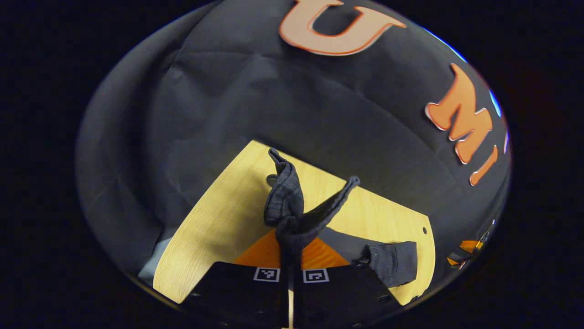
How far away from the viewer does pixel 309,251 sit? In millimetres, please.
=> Somewhere near 93 mm.
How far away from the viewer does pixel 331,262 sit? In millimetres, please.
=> Somewhere near 77 mm.
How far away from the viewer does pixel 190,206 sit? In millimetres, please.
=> Somewhere near 625 mm.
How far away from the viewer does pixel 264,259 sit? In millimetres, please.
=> Somewhere near 81 mm.
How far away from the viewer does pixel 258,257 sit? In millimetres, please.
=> Somewhere near 82 mm.
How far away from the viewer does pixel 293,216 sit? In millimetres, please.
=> Somewhere near 130 mm.
